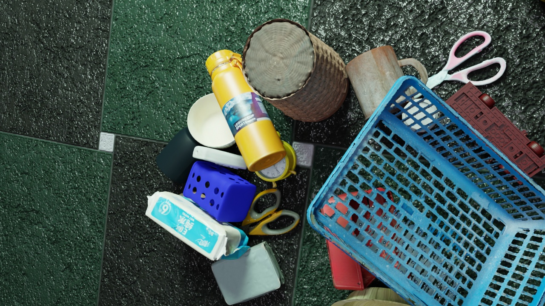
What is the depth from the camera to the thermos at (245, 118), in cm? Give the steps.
Opposite edges: (217, 51), (270, 166)
Physical size across the line of sight ~ 23.7 cm
Size in the image = sqrt((270 - 217)**2 + (166 - 51)**2) = 127 px
Focal length ~ 390 px
Distance from the camera = focal length * physical size / size in the image = 390 * 23.7 / 127 = 72.8 cm
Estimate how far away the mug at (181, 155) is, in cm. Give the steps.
Opposite edges: (196, 141), (165, 175)
Physical size across the line of sight ~ 9.9 cm
Size in the image = sqrt((196 - 165)**2 + (175 - 141)**2) = 46 px
Distance from the camera = focal length * physical size / size in the image = 390 * 9.9 / 46 = 83.9 cm
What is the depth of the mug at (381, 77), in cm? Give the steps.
Opposite edges: (359, 104), (423, 65)
Physical size across the line of sight ~ 12.9 cm
Size in the image = sqrt((423 - 359)**2 + (104 - 65)**2) = 75 px
Distance from the camera = focal length * physical size / size in the image = 390 * 12.9 / 75 = 67.1 cm
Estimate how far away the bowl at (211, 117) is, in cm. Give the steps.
Opposite edges: (201, 97), (224, 148)
Physical size across the line of sight ~ 11.5 cm
Size in the image = sqrt((224 - 201)**2 + (148 - 97)**2) = 56 px
Distance from the camera = focal length * physical size / size in the image = 390 * 11.5 / 56 = 80.1 cm
